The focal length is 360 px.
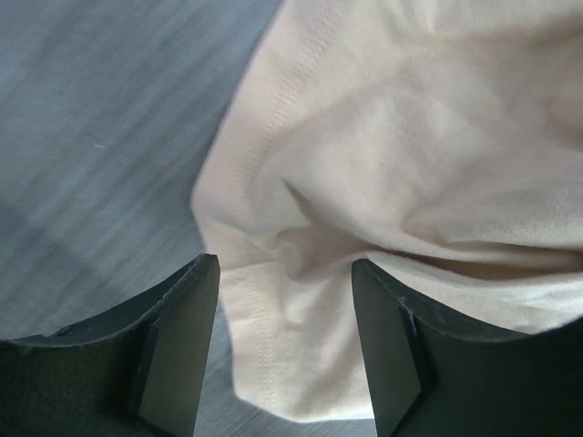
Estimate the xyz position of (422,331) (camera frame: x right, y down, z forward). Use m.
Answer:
(0.027, 0.023, 0.074)

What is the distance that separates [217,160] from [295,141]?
1.43 inches

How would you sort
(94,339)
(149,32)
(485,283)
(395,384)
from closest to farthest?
(94,339)
(395,384)
(149,32)
(485,283)

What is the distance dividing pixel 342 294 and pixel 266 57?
0.376ft

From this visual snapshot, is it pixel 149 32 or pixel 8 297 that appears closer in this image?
pixel 149 32

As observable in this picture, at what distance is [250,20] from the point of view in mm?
146

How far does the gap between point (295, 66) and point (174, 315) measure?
0.372ft

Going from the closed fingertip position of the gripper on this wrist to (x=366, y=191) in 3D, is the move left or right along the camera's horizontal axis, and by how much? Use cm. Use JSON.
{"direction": "right", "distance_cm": 3.7}

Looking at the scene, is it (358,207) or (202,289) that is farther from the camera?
(358,207)

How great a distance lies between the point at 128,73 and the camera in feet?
0.478

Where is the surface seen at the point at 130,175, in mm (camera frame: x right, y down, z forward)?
(-72, -20, 159)

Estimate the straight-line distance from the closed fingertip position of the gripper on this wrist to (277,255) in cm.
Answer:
2.8

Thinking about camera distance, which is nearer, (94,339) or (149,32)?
(94,339)

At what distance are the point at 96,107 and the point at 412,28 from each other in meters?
0.137

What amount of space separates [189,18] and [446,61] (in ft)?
0.363

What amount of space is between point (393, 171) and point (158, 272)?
4.82 inches

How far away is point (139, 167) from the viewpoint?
15.8cm

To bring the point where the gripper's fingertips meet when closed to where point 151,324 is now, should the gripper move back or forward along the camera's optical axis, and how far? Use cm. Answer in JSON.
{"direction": "back", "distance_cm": 7.1}

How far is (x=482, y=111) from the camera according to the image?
0.161 meters

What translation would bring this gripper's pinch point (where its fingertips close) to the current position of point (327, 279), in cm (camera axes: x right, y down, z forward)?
(2.0, 1.0, 2.5)

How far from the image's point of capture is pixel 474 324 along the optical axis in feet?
0.253

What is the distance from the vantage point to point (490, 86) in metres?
0.160

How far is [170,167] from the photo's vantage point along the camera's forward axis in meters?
0.161

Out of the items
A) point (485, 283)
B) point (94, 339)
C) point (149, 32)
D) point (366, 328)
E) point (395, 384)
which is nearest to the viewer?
point (94, 339)

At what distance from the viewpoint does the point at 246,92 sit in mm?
155

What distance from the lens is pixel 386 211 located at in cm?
16.3

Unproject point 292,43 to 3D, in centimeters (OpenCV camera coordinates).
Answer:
(0.0, -7.5, 15.0)
